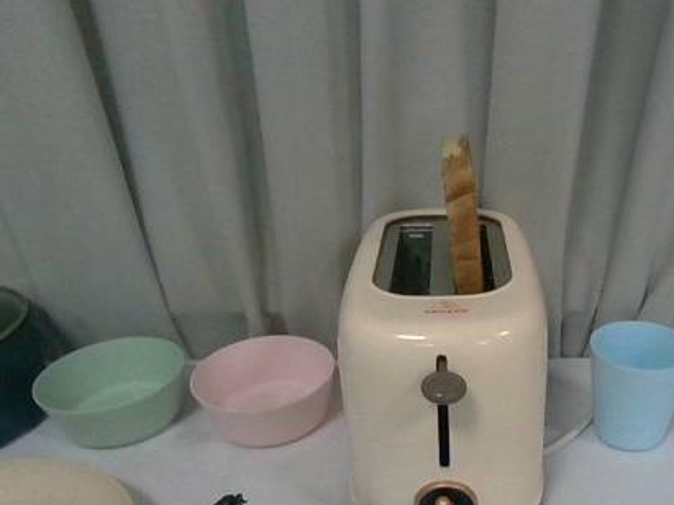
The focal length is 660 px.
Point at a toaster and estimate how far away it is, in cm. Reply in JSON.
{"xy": [441, 368], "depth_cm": 35.6}
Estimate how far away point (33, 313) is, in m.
0.56
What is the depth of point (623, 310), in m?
0.58
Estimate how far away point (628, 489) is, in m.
0.47
